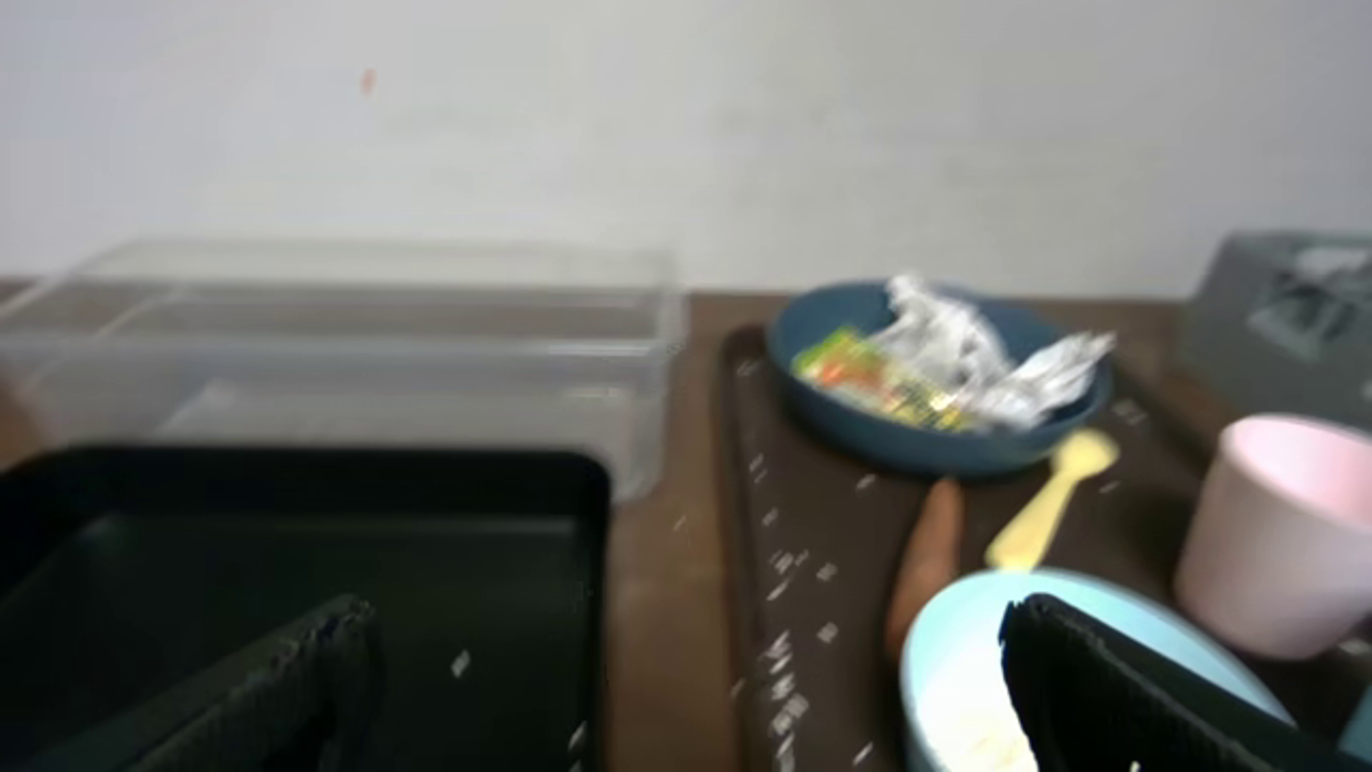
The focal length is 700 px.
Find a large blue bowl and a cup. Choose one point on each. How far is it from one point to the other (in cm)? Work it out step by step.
Large blue bowl: pixel (922, 451), depth ~ 37.0 cm
Cup: pixel (1274, 571), depth ~ 27.5 cm
Difference across the image ~ 11.7 cm
Depth difference = 37.0 - 27.5 = 9.5 cm
Distance = sqrt(difference across the image**2 + depth difference**2) = sqrt(11.7**2 + 9.5**2) = 15.1 cm
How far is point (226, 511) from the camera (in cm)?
34.0
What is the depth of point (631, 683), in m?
0.28
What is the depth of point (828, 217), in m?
0.60
